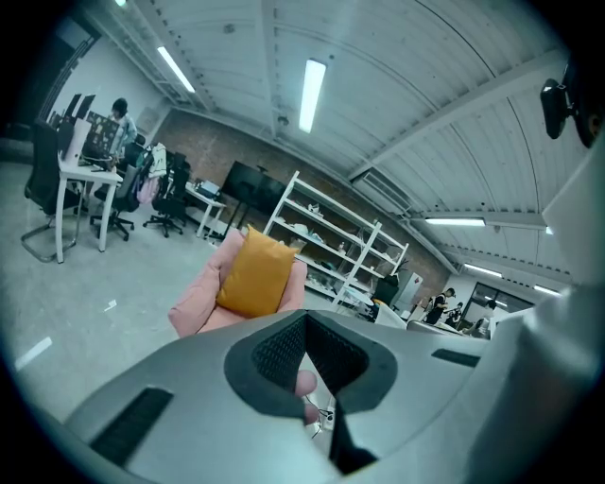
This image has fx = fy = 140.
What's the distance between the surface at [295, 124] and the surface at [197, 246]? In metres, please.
2.97 m or so.

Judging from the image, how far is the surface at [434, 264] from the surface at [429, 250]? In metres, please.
Straight line: 0.67 m.

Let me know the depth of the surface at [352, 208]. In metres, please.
The surface at [352, 208] sits about 3.41 m away.

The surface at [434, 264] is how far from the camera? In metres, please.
About 4.05 m from the camera.

